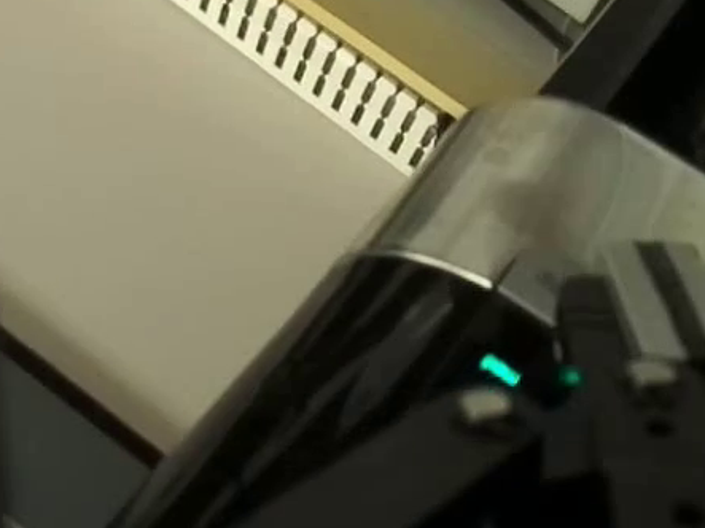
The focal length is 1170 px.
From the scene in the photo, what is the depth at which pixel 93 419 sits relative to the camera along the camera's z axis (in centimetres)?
52.4

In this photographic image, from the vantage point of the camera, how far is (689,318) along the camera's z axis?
0.14 m

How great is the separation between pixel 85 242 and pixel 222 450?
40.2cm

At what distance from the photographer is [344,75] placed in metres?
0.59

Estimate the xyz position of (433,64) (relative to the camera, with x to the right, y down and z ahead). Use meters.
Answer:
(0.040, -0.099, 0.572)

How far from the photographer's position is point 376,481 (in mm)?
110

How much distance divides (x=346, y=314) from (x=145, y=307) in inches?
15.11

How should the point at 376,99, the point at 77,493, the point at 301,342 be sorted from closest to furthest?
the point at 301,342 < the point at 77,493 < the point at 376,99

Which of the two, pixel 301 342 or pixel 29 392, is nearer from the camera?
pixel 301 342

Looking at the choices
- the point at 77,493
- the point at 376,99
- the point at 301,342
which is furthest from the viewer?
the point at 376,99

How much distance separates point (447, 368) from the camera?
174 millimetres

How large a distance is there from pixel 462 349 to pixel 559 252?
0.02 m

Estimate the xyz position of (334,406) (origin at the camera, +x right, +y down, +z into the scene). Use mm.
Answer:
(-2, 21, 178)

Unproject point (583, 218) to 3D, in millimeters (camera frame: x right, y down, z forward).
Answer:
(35, -7, 176)

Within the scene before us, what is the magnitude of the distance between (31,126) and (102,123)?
0.03m

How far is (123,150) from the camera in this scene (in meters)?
0.59

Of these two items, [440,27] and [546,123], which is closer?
[546,123]

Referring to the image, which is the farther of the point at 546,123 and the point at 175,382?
the point at 175,382

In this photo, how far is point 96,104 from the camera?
607 millimetres

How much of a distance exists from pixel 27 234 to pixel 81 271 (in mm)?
32

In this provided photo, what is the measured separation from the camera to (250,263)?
1.884 ft

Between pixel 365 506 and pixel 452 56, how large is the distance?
0.49 meters

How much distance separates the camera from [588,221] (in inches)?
6.92
